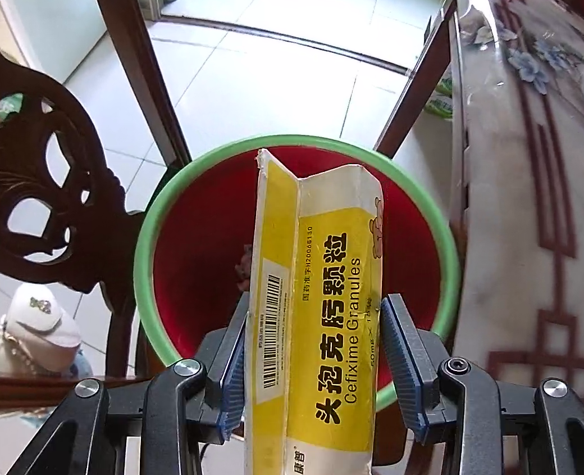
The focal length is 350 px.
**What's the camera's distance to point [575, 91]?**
27 cm

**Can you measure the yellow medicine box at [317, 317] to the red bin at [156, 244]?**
18 cm

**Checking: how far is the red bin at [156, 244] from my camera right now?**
25 cm

